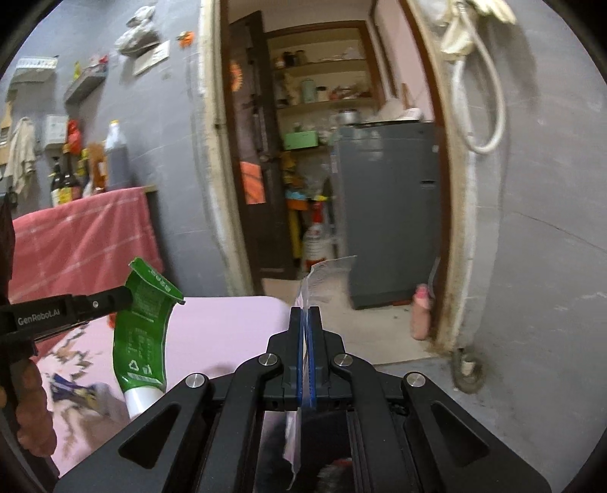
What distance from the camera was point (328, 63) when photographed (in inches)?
56.35

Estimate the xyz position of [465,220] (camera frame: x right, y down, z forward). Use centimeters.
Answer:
(47.6, -9.5, 54.8)

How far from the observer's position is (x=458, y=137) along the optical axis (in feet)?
1.565

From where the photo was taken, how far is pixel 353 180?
0.911 metres

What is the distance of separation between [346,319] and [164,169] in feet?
3.227

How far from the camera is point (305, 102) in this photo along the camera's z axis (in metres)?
1.588

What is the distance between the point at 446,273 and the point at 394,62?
1465 millimetres

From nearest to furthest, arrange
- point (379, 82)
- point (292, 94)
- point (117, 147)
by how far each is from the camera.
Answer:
point (117, 147) → point (379, 82) → point (292, 94)

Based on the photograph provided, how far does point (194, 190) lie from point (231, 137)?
201 millimetres

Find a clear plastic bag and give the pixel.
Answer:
(323,274)

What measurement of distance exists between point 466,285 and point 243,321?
0.672 meters

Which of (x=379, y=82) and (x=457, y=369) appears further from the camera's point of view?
(x=379, y=82)

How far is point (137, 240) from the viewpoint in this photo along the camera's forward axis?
54.7 centimetres

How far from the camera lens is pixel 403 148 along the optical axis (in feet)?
2.766

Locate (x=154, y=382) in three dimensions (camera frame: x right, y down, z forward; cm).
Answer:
(-11.9, 10.6, 14.1)

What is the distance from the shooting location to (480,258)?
0.562m

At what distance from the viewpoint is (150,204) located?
65.7 centimetres

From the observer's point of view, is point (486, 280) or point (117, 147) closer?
point (117, 147)
